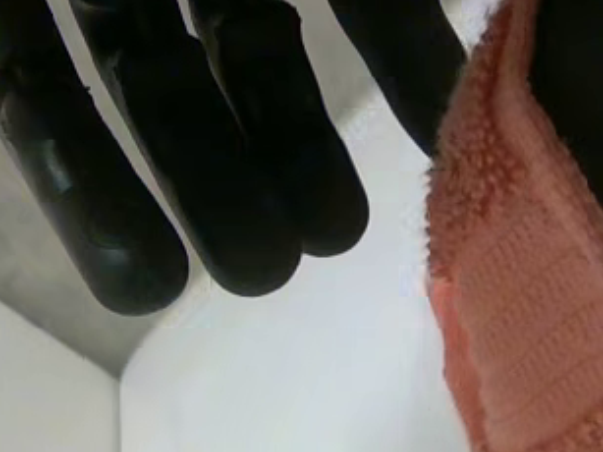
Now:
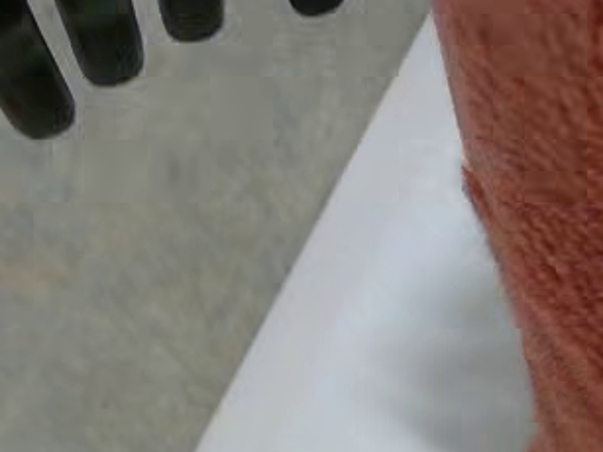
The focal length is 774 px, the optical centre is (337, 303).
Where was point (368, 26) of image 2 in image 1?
out of view
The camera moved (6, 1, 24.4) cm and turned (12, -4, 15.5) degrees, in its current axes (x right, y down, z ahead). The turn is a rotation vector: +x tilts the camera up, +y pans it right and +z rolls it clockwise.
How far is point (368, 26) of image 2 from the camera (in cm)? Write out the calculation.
In image 1: out of view, so can't triangulate
Depth: about 52.8 cm
